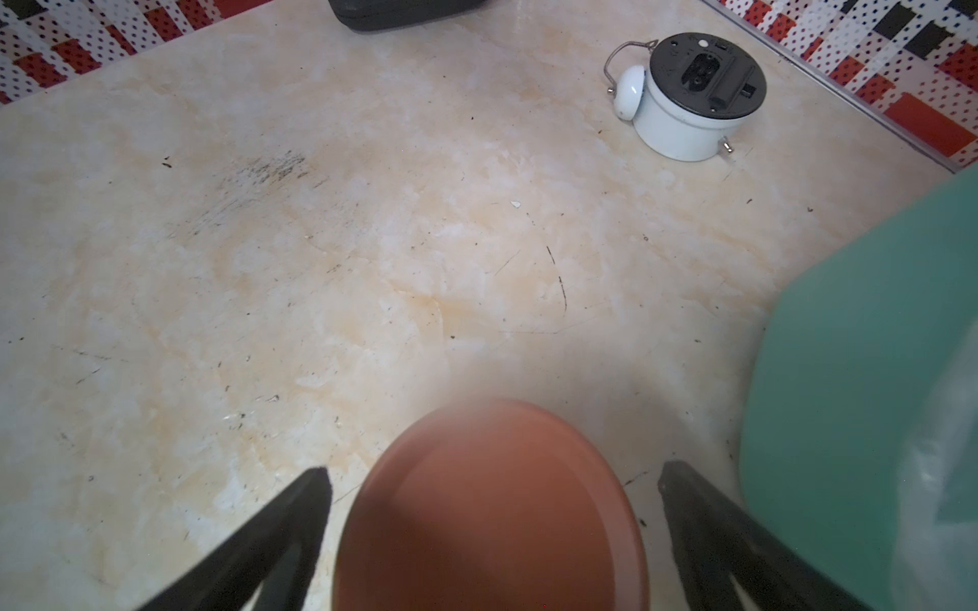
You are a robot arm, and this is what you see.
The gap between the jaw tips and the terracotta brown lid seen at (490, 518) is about 0.008m.
